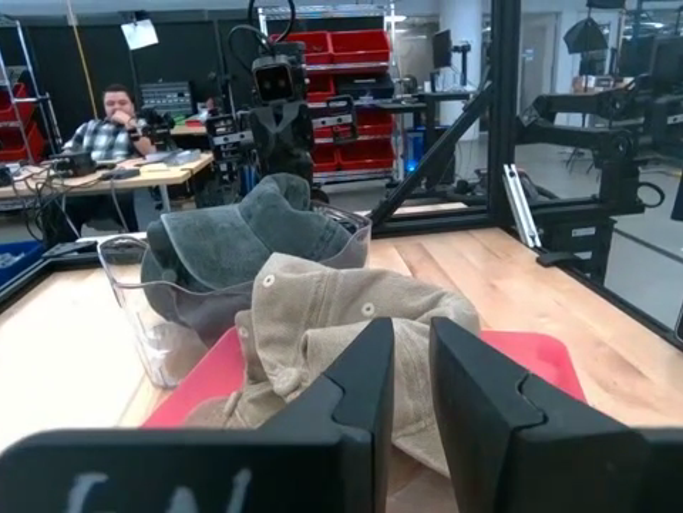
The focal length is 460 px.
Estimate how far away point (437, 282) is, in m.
0.596
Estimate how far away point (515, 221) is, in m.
0.755
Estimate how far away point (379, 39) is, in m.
4.509
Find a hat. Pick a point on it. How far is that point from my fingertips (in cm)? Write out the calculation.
Where the fingertips would meet: pixel (413, 341), depth ≈ 11.0 cm
Hat: pixel (214, 244), depth ≈ 45.1 cm
Ahead = object depth − fingertip depth = 45.1 − 11.0 = 34.1 cm
Right of the fingertips ≈ -16.4 cm
Down from the fingertips ≈ -3.5 cm
Distance = √(ahead² + right² + down²) = √(34.1² + (-16.4)² + (-3.5)²) = 38.0 cm
